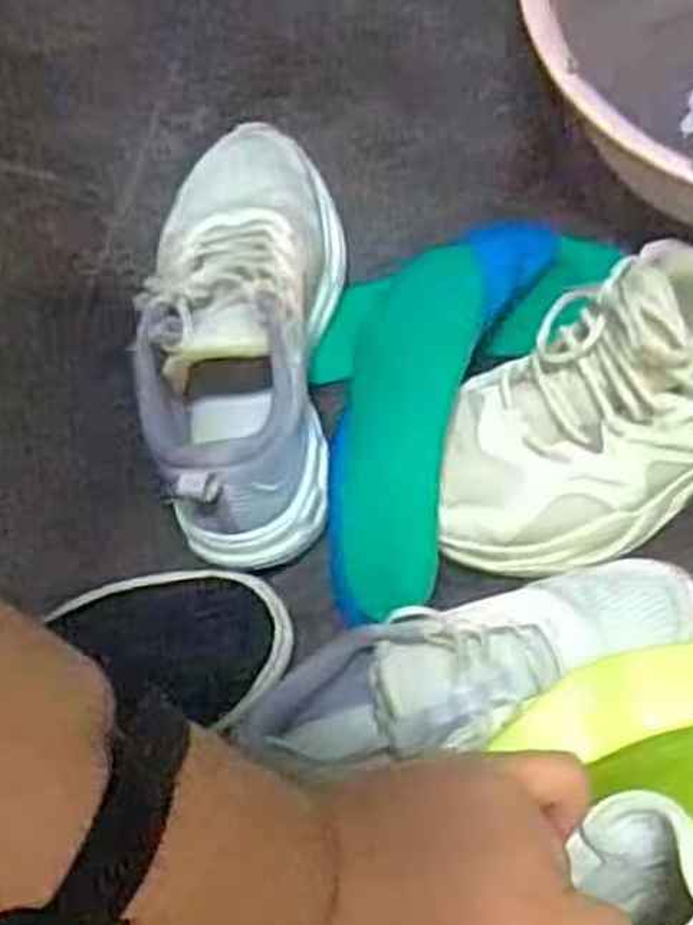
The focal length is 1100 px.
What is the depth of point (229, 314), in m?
0.553
